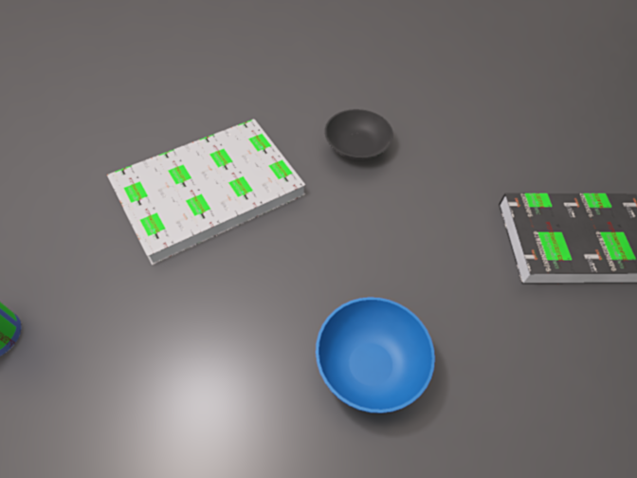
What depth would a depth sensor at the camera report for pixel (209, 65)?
The range from the camera to pixel (209, 65) is 89.1 cm.

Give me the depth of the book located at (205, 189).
As far as I can tell, the book located at (205, 189) is 69.1 cm from the camera.

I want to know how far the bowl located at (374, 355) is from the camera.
As far as I can tell, the bowl located at (374, 355) is 57.4 cm from the camera.

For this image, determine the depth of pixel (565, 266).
Pixel (565, 266) appears at a camera distance of 62.4 cm.

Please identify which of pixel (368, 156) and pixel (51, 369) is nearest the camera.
For pixel (368, 156) versus pixel (51, 369), closer to the camera is pixel (51, 369).

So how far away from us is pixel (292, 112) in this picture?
The range from the camera to pixel (292, 112) is 82.4 cm.

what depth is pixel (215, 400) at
In this image, the depth of pixel (215, 400) is roughly 54.5 cm.

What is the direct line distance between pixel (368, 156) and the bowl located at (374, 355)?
Measured point to point, pixel (368, 156) and the bowl located at (374, 355) are 31.5 cm apart.

